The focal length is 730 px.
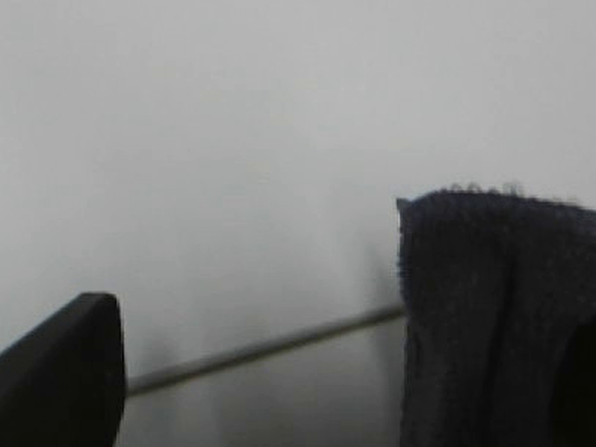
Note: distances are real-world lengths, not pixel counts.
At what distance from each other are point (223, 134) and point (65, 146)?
0.044 m

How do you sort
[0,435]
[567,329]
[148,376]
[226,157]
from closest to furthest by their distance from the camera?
1. [0,435]
2. [567,329]
3. [148,376]
4. [226,157]

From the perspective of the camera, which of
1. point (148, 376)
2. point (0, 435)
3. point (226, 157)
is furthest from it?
point (226, 157)

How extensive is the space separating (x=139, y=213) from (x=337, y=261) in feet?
0.178

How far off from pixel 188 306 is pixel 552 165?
114mm

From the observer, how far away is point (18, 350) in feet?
0.325

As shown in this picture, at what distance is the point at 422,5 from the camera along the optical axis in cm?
24.8

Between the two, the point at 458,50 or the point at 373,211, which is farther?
the point at 458,50

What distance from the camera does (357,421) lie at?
17.4 centimetres

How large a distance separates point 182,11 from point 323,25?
0.155 feet

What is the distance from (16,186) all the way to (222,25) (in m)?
0.082

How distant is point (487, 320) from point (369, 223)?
97 mm

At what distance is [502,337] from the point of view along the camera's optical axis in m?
0.108

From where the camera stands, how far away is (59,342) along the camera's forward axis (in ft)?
0.329

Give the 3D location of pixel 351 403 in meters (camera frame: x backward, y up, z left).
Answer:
(-0.176, -0.042, -0.013)

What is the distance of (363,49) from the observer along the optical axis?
0.235 metres

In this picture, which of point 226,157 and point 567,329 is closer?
point 567,329

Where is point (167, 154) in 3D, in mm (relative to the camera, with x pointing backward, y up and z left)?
(-208, 20, 37)

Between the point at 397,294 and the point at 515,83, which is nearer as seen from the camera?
the point at 397,294

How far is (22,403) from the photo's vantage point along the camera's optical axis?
89 mm

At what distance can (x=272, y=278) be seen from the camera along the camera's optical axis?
7.49 inches

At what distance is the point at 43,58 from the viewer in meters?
0.223

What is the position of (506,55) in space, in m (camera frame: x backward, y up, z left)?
(-0.238, 0.056, -0.070)
